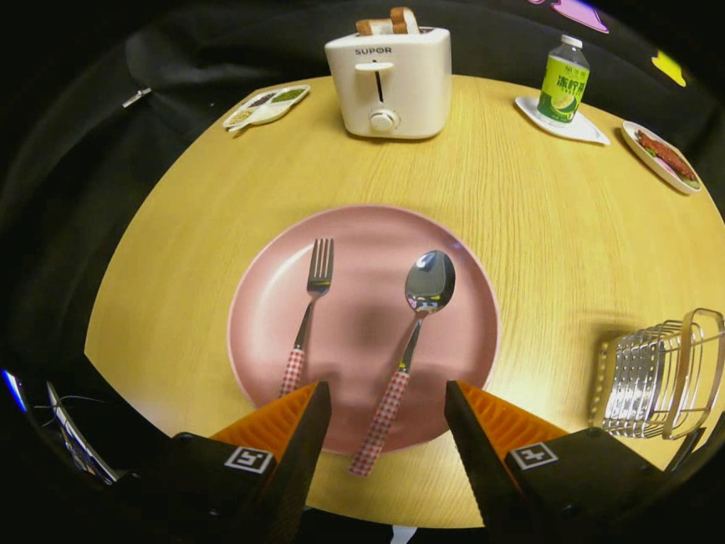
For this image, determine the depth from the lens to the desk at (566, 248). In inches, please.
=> 7.8 inches
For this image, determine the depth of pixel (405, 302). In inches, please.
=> 7.9 inches
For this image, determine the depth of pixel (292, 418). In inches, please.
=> 4.0 inches
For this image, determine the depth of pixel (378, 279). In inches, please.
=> 8.4 inches
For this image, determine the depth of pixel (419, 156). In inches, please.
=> 11.1 inches
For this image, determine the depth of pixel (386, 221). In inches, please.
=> 8.9 inches
